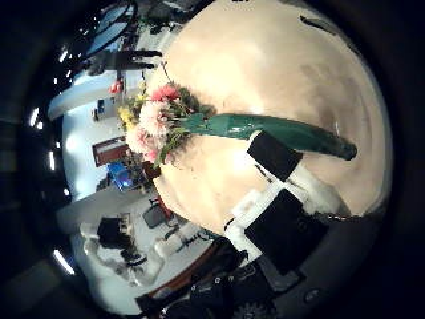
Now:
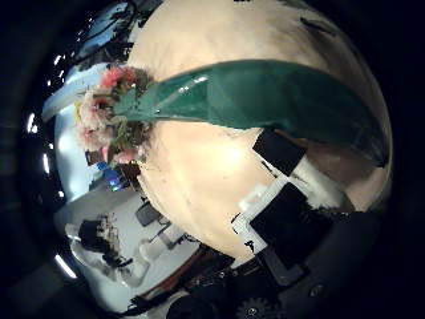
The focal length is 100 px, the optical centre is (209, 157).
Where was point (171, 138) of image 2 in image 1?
[213, 146]
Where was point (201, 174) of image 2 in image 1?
[235, 171]
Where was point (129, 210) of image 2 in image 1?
[137, 212]
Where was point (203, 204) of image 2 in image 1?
[233, 194]
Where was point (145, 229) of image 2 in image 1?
[152, 231]
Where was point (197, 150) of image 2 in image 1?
[235, 155]
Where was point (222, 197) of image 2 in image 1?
[250, 186]
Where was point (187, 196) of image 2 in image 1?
[219, 189]
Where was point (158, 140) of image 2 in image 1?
[197, 146]
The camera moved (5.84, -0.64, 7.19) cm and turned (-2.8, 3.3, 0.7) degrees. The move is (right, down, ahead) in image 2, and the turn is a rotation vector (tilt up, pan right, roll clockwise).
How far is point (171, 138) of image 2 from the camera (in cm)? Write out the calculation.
Match in image 1: (213, 146)
Lens distortion: small
Without the rotation = (213, 146) rotated by (2.8, -3.3, -0.7) degrees = (207, 141)
Shift in x = 207 - 171 = 36 px
Pixels from centre = 207 - 209 = -2 px
Depth = (focal length * move right - pixels from centre * move ahead) / shift = (100 * 5.84 - (-2) * 7.19) / 36 = (584 - (-14.38)) / 36 = 598.38 / 36 = 16.6 cm
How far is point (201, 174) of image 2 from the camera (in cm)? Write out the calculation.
Match in image 1: (235, 171)
Lens distortion: small
Without the rotation = (235, 171) rotated by (2.8, -3.3, -0.7) degrees = (229, 166)
Shift in x = 229 - 201 = 28 px
Pixels from centre = 229 - 209 = 20 px
Depth = (focal length * move right - pixels from centre * move ahead) / shift = (100 * 5.84 - 20 * 7.19) / 28 = (584 - 143.8) / 28 = 440.2 / 28 = 15.7 cm
